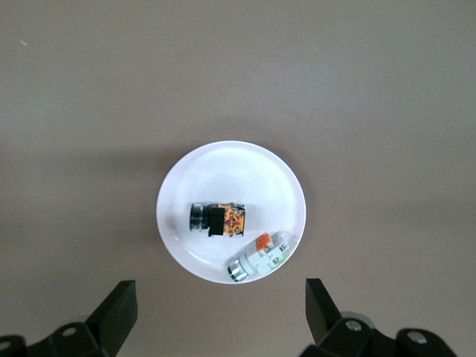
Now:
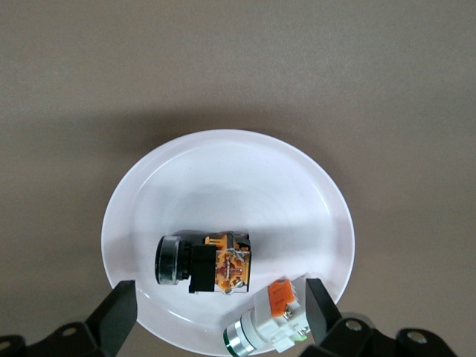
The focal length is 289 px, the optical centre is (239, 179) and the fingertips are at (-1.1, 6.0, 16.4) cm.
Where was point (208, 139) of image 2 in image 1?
[220, 146]
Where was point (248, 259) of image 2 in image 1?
[243, 215]
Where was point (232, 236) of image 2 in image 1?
[234, 204]
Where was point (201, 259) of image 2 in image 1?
[216, 214]
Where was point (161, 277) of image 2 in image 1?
[192, 226]
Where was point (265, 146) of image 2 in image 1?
[254, 151]
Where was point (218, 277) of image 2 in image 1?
[225, 226]
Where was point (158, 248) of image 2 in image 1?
[191, 209]
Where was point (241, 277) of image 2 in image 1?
[239, 226]
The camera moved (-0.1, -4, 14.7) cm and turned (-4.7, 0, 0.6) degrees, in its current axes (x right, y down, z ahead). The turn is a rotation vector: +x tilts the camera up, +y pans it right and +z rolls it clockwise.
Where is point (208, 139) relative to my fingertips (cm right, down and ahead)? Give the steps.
In image 1: (220, 146)
Lens distortion: small
Without the rotation = (220, 146) rotated by (4.7, 0, -0.6) degrees = (219, 122)
Parallax in y = 122 - 139 = -17 px
Pixels from centre = 122 - 179 = -57 px
Depth = (focal length * move down - pixels from centre * move ahead) / parallax = (289 * (-4) - (-57) * 14.7) / (-17) = (-1156 - (-837.9)) / (-17) = -318.1 / (-17) = 18.7 cm
Right of the camera = (x - centre x) * depth / focal length = (208 - 239) * 18.7 / 289 = -2.0 cm
Down from the camera = (y - centre y) * depth / focal length = (139 - 179) * 18.7 / 289 = -2.6 cm
From the fingertips = (right, down, depth) - fingertips = (-2.0, -2.6, 18.7) - (-1.1, 6.0, 16.4) = (-0.9, -8.6, 2.3) cm
Between the fingers? no
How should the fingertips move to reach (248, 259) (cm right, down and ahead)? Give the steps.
In image 1: (243, 215)
Lens distortion: small
Without the rotation = (243, 215) rotated by (4.7, 0, -0.6) degrees = (243, 191)
Parallax in y = 191 - 259 = -68 px
Pixels from centre = 191 - 179 = 12 px
Depth = (focal length * move down - pixels from centre * move ahead) / parallax = (289 * (-4) - 12 * 14.7) / (-68) = (-1156 - 176.4) / (-68) = -1332.4 / (-68) = 19.6 cm
Right of the camera = (x - centre x) * depth / focal length = (248 - 239) * 19.6 / 289 = 0.6 cm
Down from the camera = (y - centre y) * depth / focal length = (259 - 179) * 19.6 / 289 = 5.4 cm
From the fingertips = (right, down, depth) - fingertips = (0.6, 5.4, 19.6) - (-1.1, 6.0, 16.4) = (1.7, -0.6, 3.2) cm
Between the fingers? no
